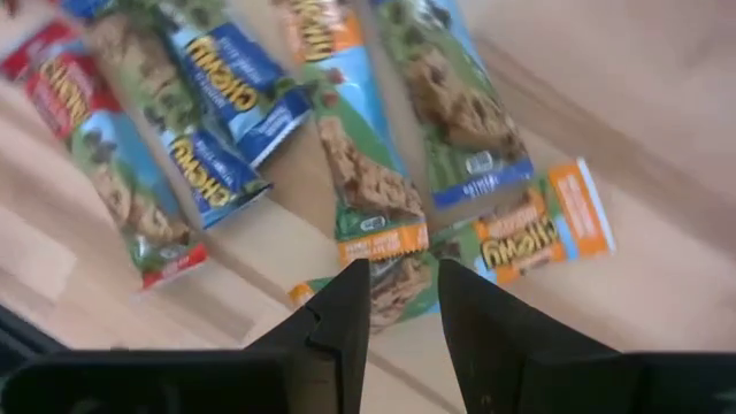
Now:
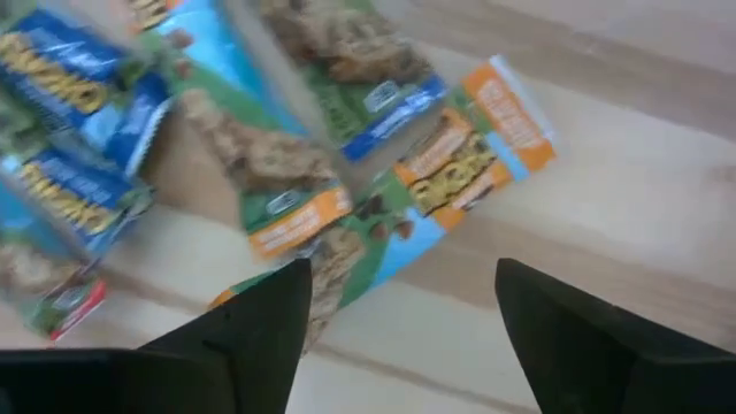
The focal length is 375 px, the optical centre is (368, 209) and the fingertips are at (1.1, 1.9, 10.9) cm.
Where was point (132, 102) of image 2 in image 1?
[272, 110]
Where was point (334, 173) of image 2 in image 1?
[421, 211]
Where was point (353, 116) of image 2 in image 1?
[452, 173]
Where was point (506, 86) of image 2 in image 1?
[583, 184]
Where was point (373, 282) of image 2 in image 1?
[428, 310]
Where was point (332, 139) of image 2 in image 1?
[428, 185]
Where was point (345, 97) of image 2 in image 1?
[452, 157]
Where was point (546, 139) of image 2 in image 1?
[603, 234]
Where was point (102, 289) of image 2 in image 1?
[201, 252]
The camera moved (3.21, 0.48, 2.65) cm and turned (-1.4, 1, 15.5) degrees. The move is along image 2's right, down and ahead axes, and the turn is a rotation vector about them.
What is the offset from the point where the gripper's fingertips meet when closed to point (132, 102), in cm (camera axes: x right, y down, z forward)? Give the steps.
Match in image 1: (272, 110)
Lens distortion: small
Without the rotation = (272, 110) rotated by (1.4, -1, -15.5) degrees = (240, 130)
Parallax in x = 240 - 132 = 108 px
Pixels from centre = 240 - 368 = -128 px
Depth = (focal length * move right - pixels from centre * move ahead) / parallax = (375 * 3.21 - (-128) * 2.65) / 108 = (1203.75 - (-339.2)) / 108 = 1542.95 / 108 = 14.3 cm
Right of the camera = (x - centre x) * depth / focal length = (132 - 368) * 14.3 / 375 = -9.0 cm
Down from the camera = (y - centre y) * depth / focal length = (102 - 209) * 14.3 / 375 = -4.1 cm
Offset = (right, down, depth) - fingertips = (-9.0, -4.1, 14.3) - (1.1, 1.9, 10.9) = (-10.1, -6.0, 3.4) cm
If I closed now, would that point be between the fingertips? no
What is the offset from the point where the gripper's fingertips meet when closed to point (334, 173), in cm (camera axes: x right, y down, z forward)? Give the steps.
Match in image 1: (421, 211)
Lens distortion: small
Without the rotation = (421, 211) rotated by (1.4, -1, -15.5) degrees = (412, 189)
Parallax in x = 412 - 334 = 78 px
Pixels from centre = 412 - 368 = 44 px
Depth = (focal length * move right - pixels from centre * move ahead) / parallax = (375 * 3.21 - 44 * 2.65) / 78 = (1203.75 - 116.6) / 78 = 1087.15 / 78 = 13.9 cm
Right of the camera = (x - centre x) * depth / focal length = (334 - 368) * 13.9 / 375 = -1.3 cm
Down from the camera = (y - centre y) * depth / focal length = (173 - 209) * 13.9 / 375 = -1.3 cm
Offset = (right, down, depth) - fingertips = (-1.3, -1.3, 13.9) - (1.1, 1.9, 10.9) = (-2.4, -3.2, 3.0) cm
If I closed now, would that point be between the fingertips? no
